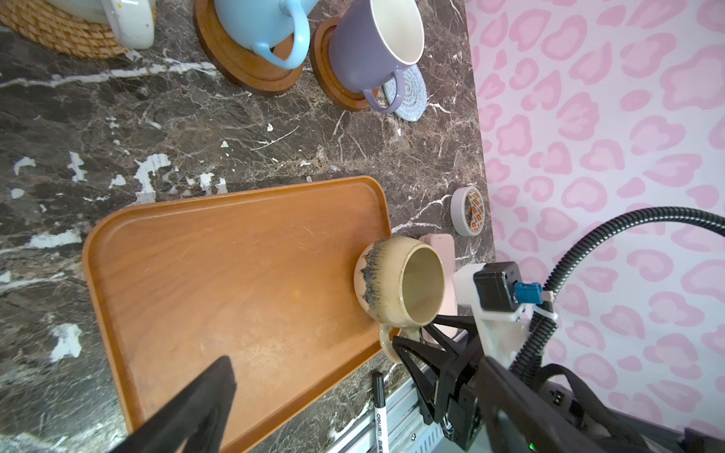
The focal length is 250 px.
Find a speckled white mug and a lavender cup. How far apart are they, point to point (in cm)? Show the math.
Speckled white mug: pixel (398, 268), depth ~ 26.4 cm
Lavender cup: pixel (378, 38), depth ~ 25.9 cm
Gap in the image plane ~ 22.1 cm
Depth gap = 26.4 - 25.9 = 0.5 cm
Distance = sqrt(gap in the image plane**2 + depth gap**2) = sqrt(22.1**2 + 0.5**2) = 22.1 cm
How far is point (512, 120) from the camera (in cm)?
60.7
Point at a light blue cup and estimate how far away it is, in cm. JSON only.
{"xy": [258, 22], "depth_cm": 21.6}
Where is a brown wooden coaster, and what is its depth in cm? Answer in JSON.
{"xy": [242, 67], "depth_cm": 25.5}
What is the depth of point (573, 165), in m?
0.54
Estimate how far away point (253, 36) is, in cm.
23.4
